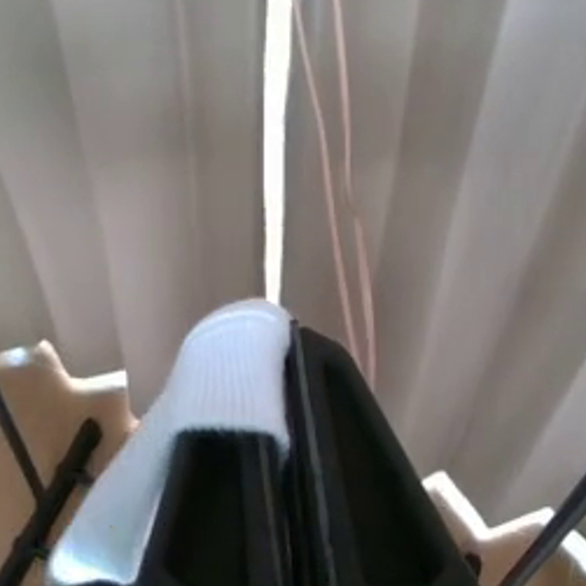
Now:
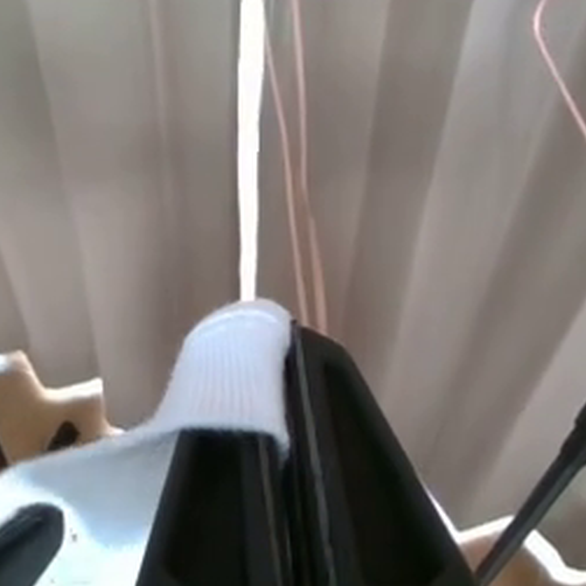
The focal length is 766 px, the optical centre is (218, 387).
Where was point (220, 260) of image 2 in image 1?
[245, 253]
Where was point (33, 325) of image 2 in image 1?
[59, 315]
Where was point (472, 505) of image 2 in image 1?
[502, 502]
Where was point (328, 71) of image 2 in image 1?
[358, 57]
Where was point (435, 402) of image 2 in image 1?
[465, 397]
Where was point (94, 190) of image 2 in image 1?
[117, 183]
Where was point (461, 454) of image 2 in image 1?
[491, 450]
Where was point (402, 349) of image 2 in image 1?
[432, 343]
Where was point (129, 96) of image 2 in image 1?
[153, 87]
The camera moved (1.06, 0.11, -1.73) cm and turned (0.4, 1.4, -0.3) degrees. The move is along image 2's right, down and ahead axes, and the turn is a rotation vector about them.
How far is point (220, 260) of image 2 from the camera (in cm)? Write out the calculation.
In image 1: (245, 253)
Lens distortion: small
Without the rotation = (245, 253) rotated by (-0.4, -1.4, 0.3) degrees = (227, 259)
Shift in x = 227 - 220 = 7 px, too small to triangulate
Depth: about 104.9 cm
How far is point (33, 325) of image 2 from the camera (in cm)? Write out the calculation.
In image 1: (59, 315)
Lens distortion: small
Without the rotation = (59, 315) rotated by (-0.4, -1.4, 0.3) degrees = (40, 319)
Shift in x = 40 - 33 = 7 px, too small to triangulate
Depth: about 140.7 cm
